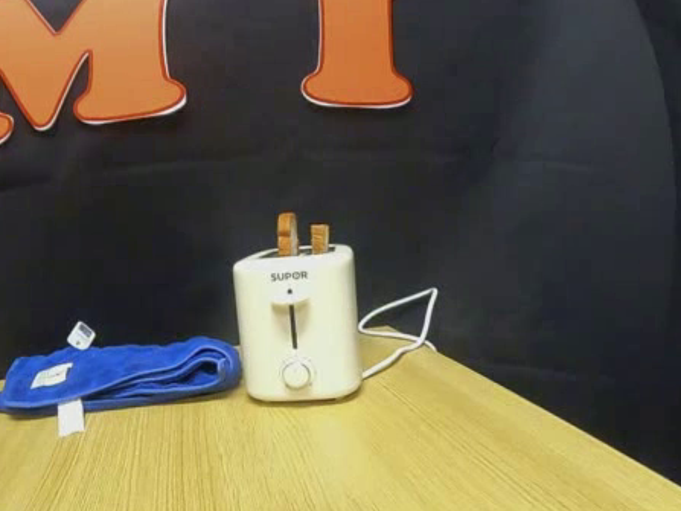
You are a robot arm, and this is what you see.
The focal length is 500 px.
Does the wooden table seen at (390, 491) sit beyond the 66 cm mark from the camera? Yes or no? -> no
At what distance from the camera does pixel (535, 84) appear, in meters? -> 0.821 m
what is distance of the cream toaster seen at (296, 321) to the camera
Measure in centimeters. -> 50.1 cm
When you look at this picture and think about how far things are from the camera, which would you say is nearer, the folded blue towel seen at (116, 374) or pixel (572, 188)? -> the folded blue towel seen at (116, 374)
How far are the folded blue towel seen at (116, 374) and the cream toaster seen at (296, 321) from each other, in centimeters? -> 24.5 cm
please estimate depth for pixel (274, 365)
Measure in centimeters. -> 50.0 cm
